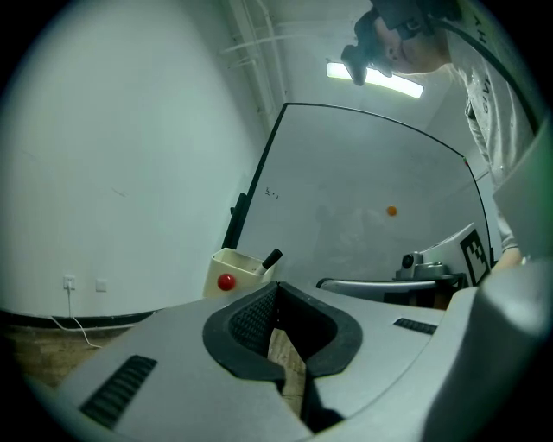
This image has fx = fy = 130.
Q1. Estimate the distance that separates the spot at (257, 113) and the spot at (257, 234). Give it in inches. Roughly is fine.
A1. 118 inches

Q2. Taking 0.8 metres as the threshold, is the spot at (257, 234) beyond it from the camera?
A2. nope

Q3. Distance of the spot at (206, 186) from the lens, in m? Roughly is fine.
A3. 1.55 metres

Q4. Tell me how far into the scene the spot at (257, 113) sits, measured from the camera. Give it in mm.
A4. 2274 millimetres

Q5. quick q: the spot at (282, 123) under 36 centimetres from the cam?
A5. nope

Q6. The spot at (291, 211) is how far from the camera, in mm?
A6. 370 millimetres

